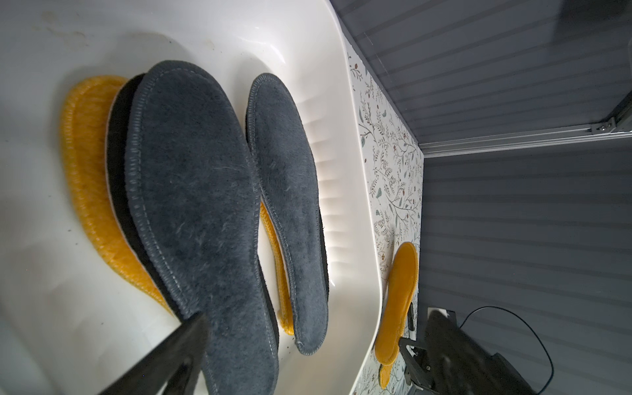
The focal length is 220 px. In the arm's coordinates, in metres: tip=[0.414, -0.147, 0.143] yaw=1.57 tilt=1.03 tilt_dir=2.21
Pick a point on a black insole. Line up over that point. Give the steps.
Black insole: pixel (118, 146)
Where the gripper would land: (212, 285)
Error right in the picture ≈ -0.048 m
Error up in the picture ≈ 0.079 m
Picture right, in the arm's axes = (cos(yaw), sin(yaw)) = (cos(1.57), sin(1.57)) = (0.001, 1.000)
Picture up, in the arm's axes = (-sin(yaw), cos(yaw)) = (-1.000, 0.001)
Move = error right × picture right + error up × picture up = -0.048 × (0.001, 1.000) + 0.079 × (-1.000, 0.001) = (-0.079, -0.048) m
New position = tip + move = (0.414, -0.147) + (-0.079, -0.048) = (0.335, -0.195) m
Distance to move = √((-0.079)² + (-0.048)²) = 0.092 m
Lined up before the move (within 0.02 m)? 0.092 ≥ 0.02, so no
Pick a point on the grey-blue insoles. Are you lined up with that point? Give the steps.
Grey-blue insoles: pixel (198, 205)
Where the gripper would land: (212, 285)
Error right in the picture ≈ -0.009 m
Error up in the picture ≈ 0.049 m
Picture right, in the arm's axes = (cos(yaw), sin(yaw)) = (cos(1.57), sin(1.57)) = (0.001, 1.000)
Picture up, in the arm's axes = (-sin(yaw), cos(yaw)) = (-1.000, 0.001)
Move = error right × picture right + error up × picture up = -0.009 × (0.001, 1.000) + 0.049 × (-1.000, 0.001) = (-0.049, -0.009) m
New position = tip + move = (0.414, -0.147) + (-0.049, -0.009) = (0.365, -0.156) m
Distance to move = √((-0.049)² + (-0.009)²) = 0.050 m
Lined up (within 0.02 m)? 0.050 ≥ 0.02, so no
